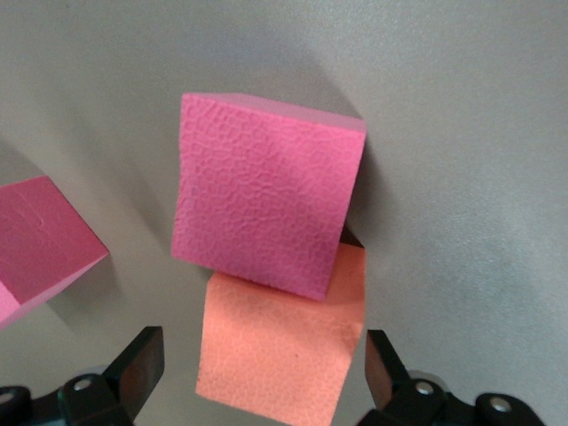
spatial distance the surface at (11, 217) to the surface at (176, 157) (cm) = 9.0
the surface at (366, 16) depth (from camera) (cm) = 14.2
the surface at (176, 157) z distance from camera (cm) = 18.2
